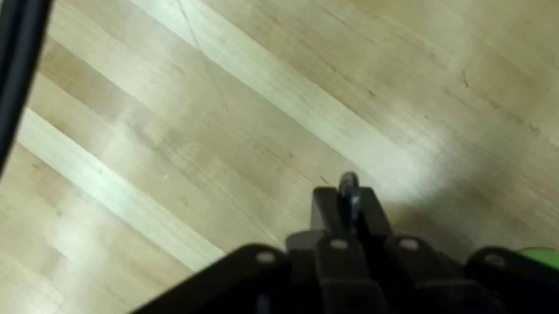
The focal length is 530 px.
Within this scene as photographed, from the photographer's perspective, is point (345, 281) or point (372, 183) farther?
point (372, 183)

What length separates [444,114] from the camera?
33.6 cm

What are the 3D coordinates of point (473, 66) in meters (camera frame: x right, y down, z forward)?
(0.118, -0.055, 0.329)

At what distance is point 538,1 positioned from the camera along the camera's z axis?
0.319 m

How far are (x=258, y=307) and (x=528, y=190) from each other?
0.906 ft

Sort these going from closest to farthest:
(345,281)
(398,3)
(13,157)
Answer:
1. (345,281)
2. (398,3)
3. (13,157)

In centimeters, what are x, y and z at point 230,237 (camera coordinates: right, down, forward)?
(-3.5, 5.6, 36.5)

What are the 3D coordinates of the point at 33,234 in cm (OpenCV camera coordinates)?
(-18.4, 5.8, 38.2)

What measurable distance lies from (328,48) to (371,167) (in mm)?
81

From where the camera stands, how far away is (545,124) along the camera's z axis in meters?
0.331

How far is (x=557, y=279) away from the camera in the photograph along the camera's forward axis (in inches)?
4.57

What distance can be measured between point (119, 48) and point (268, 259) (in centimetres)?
27.5

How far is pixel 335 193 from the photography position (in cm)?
16.4

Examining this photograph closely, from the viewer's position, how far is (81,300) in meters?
0.387

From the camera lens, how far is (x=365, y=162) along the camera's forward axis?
1.135 feet

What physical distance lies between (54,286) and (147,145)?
136 mm

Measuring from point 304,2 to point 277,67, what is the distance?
4.4 centimetres

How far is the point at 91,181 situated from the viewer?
14.49 inches

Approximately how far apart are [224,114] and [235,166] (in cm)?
3.6

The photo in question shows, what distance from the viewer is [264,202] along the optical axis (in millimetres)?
358

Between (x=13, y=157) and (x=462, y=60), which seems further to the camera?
(x=13, y=157)

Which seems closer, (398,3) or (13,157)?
(398,3)

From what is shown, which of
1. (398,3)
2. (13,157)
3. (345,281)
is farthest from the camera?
(13,157)
